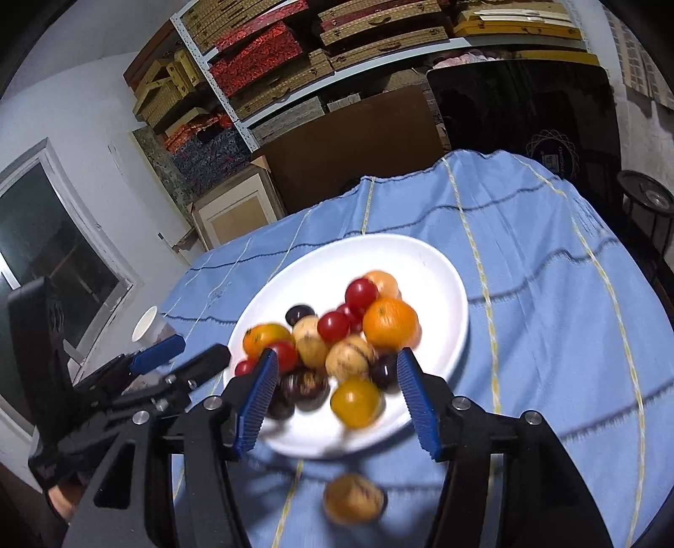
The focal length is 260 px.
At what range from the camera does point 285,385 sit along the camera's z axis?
204mm

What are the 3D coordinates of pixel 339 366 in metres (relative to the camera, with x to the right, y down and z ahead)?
(0.000, 0.061, 0.195)

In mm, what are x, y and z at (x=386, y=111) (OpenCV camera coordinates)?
(207, -770, 932)

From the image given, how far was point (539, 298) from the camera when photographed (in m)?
0.171

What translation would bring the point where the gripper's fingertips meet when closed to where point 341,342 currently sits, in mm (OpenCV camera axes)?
(1, 9, 83)

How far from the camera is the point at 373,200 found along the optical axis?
17.61 inches

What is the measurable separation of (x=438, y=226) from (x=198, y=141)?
5.179ft

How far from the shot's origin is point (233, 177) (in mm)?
1233

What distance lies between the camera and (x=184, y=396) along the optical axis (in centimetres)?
11.5

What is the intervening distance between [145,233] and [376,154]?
4.421 feet

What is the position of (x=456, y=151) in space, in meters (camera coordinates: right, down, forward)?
(0.220, -0.252, 0.400)

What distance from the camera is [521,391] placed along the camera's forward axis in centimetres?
13.6

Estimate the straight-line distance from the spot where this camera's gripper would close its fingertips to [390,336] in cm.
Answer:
8.2

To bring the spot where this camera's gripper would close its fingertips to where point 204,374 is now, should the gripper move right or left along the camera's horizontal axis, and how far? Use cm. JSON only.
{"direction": "left", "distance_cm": 8.2}

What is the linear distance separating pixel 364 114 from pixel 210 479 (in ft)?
4.057

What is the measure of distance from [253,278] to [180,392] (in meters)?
0.356

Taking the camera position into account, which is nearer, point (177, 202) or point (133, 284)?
point (133, 284)

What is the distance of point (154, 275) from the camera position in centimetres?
124.5

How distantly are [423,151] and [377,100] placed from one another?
310mm

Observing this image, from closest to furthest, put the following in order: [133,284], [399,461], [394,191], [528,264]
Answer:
1. [399,461]
2. [528,264]
3. [394,191]
4. [133,284]

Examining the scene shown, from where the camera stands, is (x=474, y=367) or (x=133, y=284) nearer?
(x=474, y=367)

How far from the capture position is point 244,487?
0.181 meters

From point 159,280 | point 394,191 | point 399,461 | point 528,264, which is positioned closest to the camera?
point 399,461

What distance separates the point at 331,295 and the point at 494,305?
187 millimetres

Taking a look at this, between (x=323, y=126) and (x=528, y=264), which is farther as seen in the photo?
(x=323, y=126)

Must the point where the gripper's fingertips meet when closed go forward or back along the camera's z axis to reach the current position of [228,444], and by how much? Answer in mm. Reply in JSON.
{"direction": "back", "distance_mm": 69}

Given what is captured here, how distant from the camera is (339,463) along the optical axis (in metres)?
0.175
